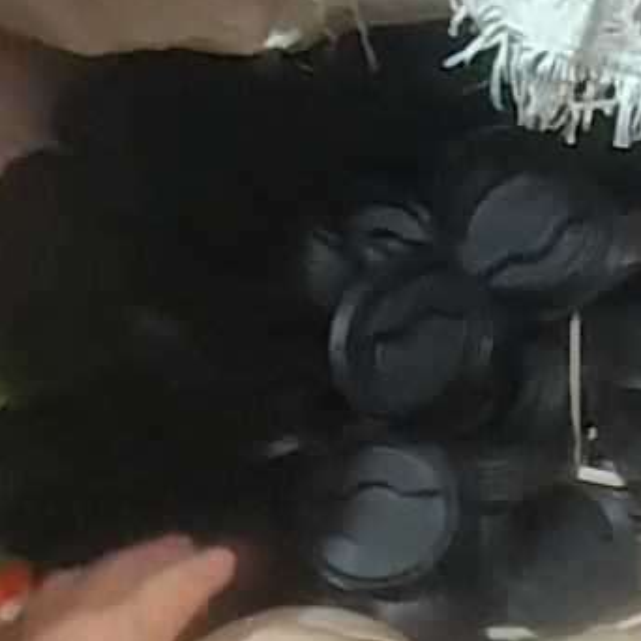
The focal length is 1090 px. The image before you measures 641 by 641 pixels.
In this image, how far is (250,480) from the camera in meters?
0.481

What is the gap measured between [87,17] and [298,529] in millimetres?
230

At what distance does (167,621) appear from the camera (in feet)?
1.150

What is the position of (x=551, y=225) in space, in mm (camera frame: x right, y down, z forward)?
(102, -42, 472)

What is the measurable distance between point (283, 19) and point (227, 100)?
10.9 centimetres

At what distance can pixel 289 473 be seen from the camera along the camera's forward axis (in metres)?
0.483

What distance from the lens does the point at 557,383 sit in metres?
0.494

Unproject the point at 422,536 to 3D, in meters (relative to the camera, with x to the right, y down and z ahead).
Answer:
(0.047, 0.099, 0.492)

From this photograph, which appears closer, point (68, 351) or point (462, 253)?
point (462, 253)

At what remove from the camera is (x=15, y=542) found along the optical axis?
20.73 inches

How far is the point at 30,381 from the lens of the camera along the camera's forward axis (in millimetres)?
547

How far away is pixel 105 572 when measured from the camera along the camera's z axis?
377mm

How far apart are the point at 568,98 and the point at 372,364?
0.531 feet

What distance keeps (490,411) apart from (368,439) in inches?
2.22

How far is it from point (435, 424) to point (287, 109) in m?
0.180

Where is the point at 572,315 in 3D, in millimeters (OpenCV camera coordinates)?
(113, -2, 482)

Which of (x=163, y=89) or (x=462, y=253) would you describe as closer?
(x=462, y=253)

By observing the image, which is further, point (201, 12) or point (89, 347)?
point (89, 347)

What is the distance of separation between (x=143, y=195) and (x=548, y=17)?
0.240 meters

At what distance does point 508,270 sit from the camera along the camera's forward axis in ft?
1.548

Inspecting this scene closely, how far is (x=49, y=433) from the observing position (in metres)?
0.540
